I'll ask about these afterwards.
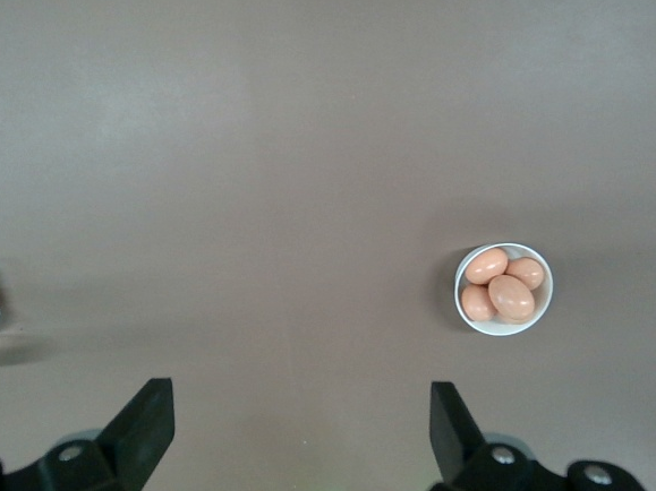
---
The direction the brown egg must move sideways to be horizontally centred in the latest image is left.
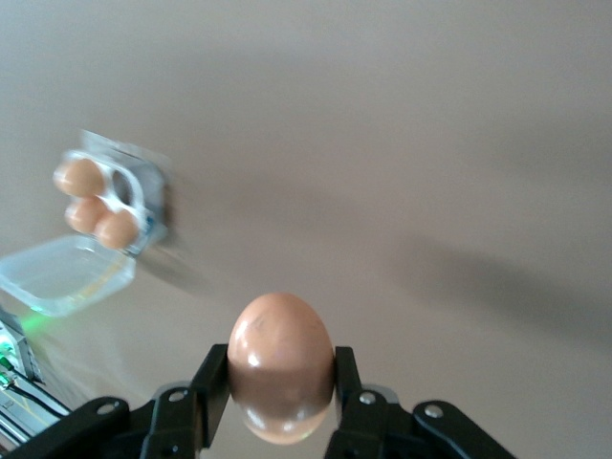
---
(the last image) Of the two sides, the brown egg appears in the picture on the left.
